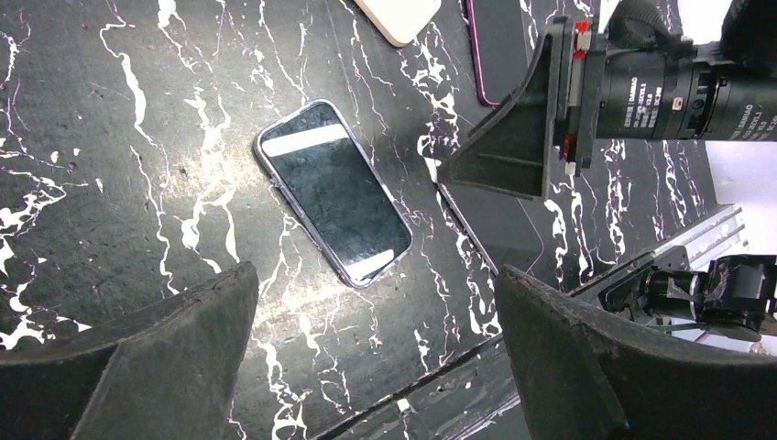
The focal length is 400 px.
1. Sighting down the gripper, is the phone at column 311, row 156 within 4.4 centimeters of that line?
No
2. Sighting down the gripper, is the beige case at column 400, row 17 within 2.2 centimeters of that line?
No
3. how far ahead along the gripper direction is the beige case
Reply in plain English.
29.5 centimeters forward.
4. What forward distance along the gripper's pointing direction separates the fingertips from the phone at column 311, row 156? Reply in plain English.
The phone at column 311, row 156: 15.9 centimeters.
